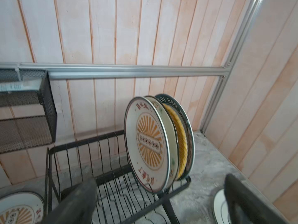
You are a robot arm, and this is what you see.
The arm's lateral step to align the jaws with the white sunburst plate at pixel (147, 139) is 2.6 centimetres left.
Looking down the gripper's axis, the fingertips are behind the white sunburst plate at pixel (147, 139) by 19.7 centimetres.
